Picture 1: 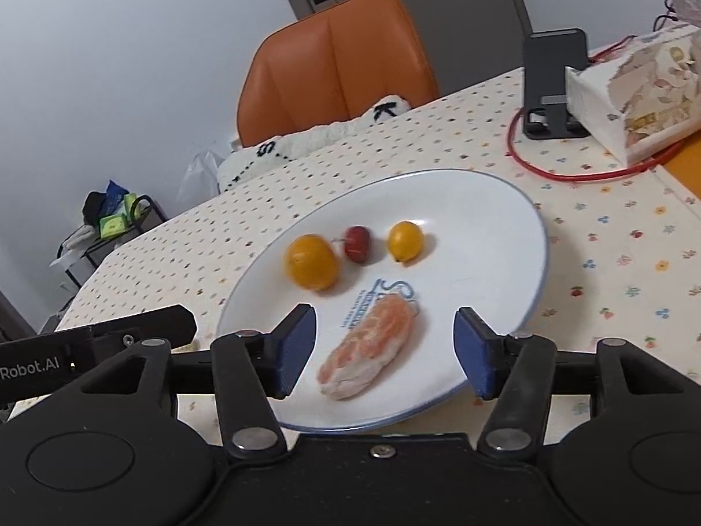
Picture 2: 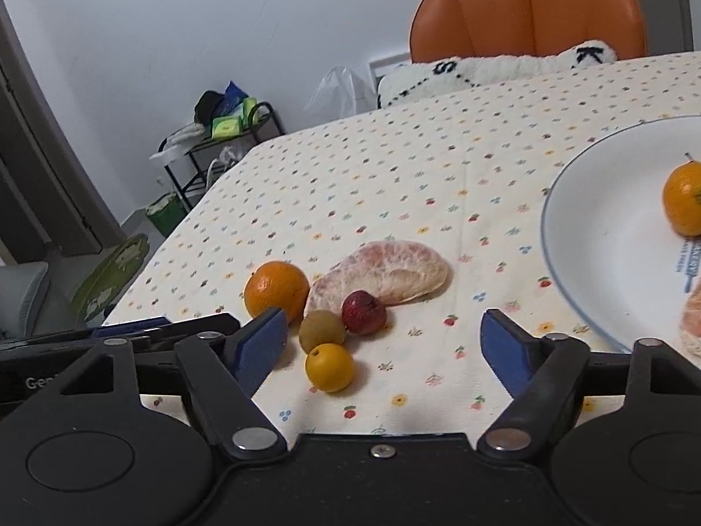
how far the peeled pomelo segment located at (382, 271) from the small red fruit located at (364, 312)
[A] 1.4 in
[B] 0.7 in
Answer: A
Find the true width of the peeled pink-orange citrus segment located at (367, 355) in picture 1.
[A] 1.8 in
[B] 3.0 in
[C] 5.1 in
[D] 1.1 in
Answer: D
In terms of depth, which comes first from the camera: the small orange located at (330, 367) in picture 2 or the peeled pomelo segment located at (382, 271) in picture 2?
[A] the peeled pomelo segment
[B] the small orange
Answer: B
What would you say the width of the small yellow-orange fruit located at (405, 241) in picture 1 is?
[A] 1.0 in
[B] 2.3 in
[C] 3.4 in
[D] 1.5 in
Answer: A
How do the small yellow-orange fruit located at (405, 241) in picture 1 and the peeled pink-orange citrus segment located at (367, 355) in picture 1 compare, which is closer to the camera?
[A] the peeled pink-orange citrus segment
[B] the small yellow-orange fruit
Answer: A
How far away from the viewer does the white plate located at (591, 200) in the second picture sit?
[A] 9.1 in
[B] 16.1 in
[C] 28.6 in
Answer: A
